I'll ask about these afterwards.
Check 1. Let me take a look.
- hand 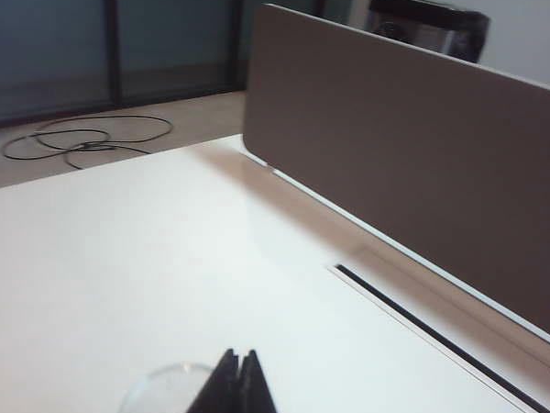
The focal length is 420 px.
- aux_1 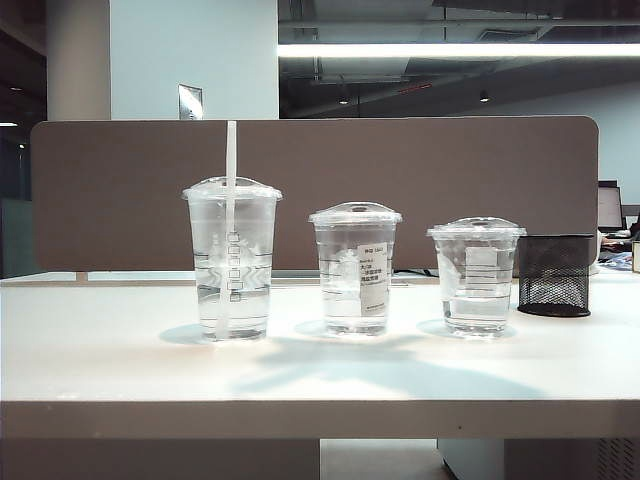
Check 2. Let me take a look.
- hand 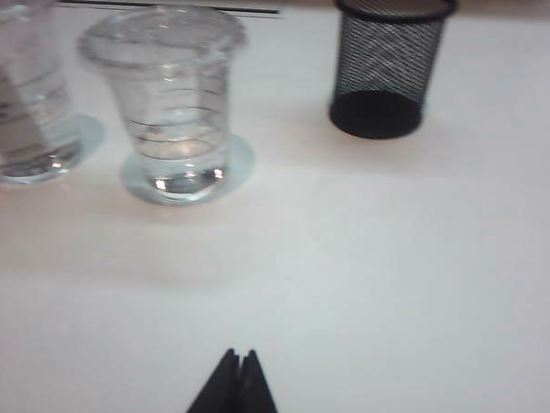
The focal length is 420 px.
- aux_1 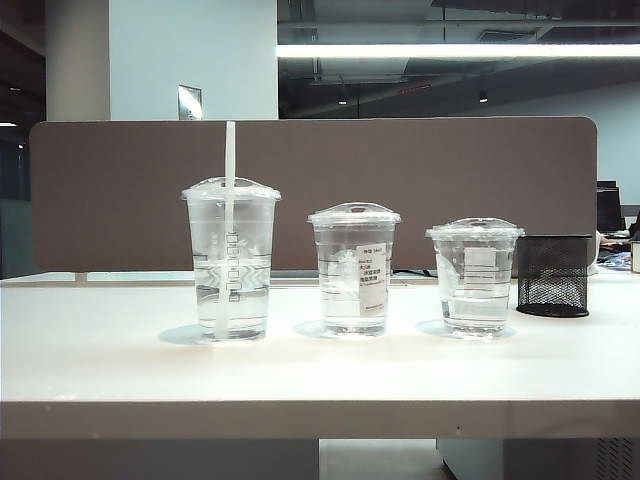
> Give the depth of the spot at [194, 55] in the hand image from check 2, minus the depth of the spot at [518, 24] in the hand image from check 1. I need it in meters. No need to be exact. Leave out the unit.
-1.70
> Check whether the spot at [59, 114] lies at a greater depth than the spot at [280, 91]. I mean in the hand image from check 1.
yes
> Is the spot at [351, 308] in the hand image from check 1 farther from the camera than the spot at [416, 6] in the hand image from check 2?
yes
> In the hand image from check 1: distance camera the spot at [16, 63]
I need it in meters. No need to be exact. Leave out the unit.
2.36
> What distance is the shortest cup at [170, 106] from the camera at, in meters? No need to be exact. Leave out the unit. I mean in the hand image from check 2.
0.24
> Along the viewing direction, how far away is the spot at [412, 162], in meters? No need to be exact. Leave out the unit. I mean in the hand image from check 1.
0.69
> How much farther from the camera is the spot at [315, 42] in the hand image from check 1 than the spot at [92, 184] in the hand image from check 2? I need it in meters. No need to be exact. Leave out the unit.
0.45
